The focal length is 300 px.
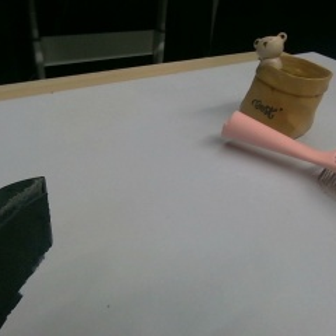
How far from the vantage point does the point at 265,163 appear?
1.027 feet

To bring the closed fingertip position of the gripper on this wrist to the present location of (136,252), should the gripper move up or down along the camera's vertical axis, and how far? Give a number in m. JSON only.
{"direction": "down", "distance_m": 0.050}

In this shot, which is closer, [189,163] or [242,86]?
[189,163]

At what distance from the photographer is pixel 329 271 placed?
0.699ft

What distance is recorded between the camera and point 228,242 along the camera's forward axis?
224mm

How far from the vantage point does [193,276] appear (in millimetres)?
198

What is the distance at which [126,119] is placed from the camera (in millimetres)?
356

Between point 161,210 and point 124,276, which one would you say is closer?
point 124,276

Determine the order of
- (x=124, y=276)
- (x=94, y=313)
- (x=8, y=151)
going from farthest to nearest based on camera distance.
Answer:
(x=8, y=151), (x=124, y=276), (x=94, y=313)

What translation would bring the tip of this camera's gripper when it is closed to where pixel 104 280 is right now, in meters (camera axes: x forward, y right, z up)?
(0.075, -0.050, -0.062)

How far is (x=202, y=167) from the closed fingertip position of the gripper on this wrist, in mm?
184

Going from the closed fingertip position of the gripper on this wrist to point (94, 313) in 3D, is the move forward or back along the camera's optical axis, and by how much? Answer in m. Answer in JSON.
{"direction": "forward", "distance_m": 0.059}

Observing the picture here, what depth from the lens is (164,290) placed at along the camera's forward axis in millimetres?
188

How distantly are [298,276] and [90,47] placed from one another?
1.789 m

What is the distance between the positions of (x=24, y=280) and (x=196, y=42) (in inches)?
92.05

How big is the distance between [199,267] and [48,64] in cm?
170.0

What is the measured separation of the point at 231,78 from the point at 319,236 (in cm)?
32.9

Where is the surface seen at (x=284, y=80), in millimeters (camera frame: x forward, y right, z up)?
(312, 121, 90)

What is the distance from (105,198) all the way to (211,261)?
9.8 centimetres

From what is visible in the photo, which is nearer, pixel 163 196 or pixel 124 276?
pixel 124 276

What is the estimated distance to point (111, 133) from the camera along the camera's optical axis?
328 millimetres

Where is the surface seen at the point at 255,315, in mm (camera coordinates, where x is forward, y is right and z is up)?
(181, 53, -89)

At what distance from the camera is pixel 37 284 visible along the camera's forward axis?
0.181 meters

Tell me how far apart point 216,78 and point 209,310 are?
0.390m

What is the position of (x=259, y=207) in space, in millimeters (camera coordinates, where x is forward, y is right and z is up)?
(258, 78, -34)

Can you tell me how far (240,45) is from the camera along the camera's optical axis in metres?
1.524

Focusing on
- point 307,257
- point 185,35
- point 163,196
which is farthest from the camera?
point 185,35
